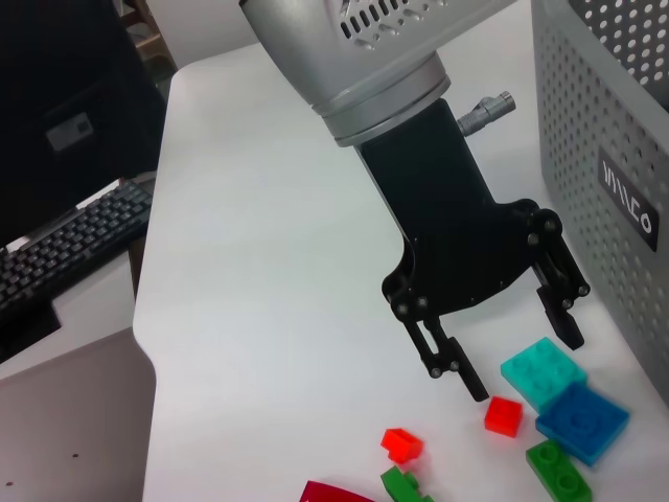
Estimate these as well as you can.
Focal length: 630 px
lens-to-green block at column 556, row 466 distance ... 0.297 metres
3D distance between the green block at column 556, row 466 and the blue block at column 581, row 420 ... 0.027 metres
point-to-point distance the small red block at column 502, row 414–the turquoise block at column 541, row 374 ... 0.030 metres
distance camera to the turquoise block at column 541, row 374 ... 0.329 metres
